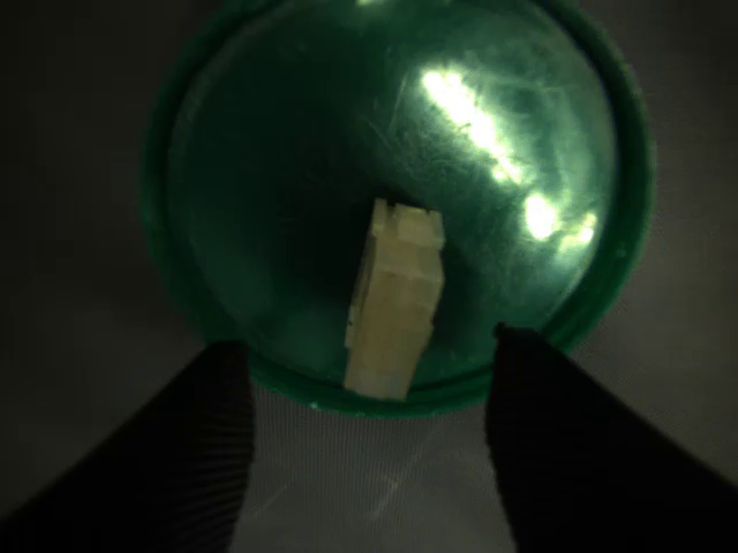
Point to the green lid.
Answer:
(287, 172)

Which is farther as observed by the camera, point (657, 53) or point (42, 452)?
point (42, 452)

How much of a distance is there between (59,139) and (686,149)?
10.0 centimetres

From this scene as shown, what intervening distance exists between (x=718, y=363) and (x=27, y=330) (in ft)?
0.42

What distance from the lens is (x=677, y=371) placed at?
0.13m

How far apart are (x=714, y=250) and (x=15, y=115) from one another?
0.12 meters

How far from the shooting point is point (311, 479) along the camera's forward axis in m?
0.15

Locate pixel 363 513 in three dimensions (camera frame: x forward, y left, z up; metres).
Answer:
(0.154, 0.001, -0.052)

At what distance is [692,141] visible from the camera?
0.11 m

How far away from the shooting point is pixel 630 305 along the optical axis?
12.6 cm

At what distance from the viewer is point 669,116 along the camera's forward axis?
11.0 cm

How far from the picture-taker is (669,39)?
4.10 inches

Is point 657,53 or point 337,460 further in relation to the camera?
point 337,460

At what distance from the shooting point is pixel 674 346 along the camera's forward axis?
0.13m

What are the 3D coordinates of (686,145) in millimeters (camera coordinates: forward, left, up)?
(112, -50, 21)

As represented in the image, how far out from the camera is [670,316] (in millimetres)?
128

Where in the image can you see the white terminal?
(396,302)

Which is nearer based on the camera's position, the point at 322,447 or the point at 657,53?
the point at 657,53
